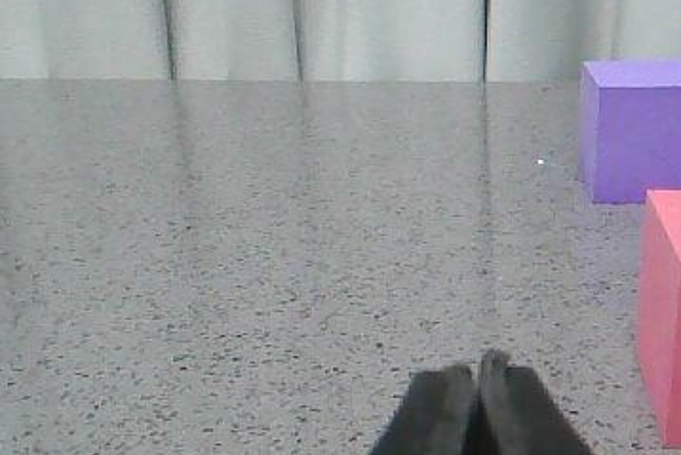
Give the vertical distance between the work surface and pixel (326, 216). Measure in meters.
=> It's 0.000 metres up.
